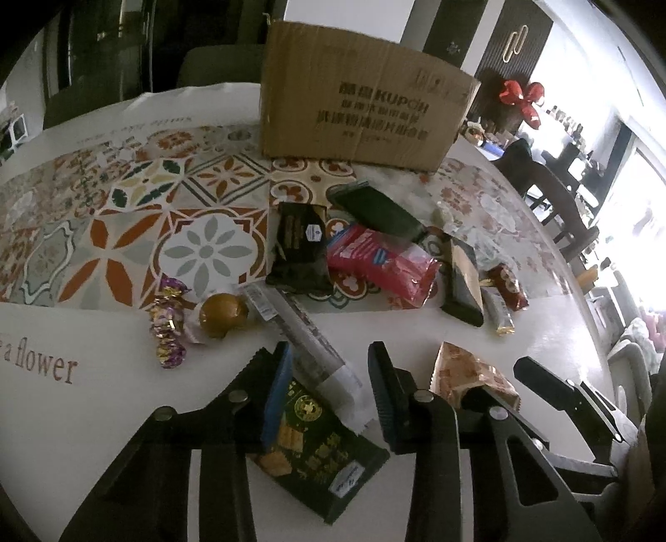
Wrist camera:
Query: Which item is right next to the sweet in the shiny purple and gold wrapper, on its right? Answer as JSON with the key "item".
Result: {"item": "gold ball-shaped sweet"}
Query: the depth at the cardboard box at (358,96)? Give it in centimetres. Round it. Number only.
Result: 20
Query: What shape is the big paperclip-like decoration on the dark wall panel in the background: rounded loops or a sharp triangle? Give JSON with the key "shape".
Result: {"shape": "rounded loops"}
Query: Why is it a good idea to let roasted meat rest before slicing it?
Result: Resting helps the meat hold on to its juices, so it stays moist when cut.
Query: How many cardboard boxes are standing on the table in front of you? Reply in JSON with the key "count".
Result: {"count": 1}
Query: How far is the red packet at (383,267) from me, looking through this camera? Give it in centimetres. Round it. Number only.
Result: 16
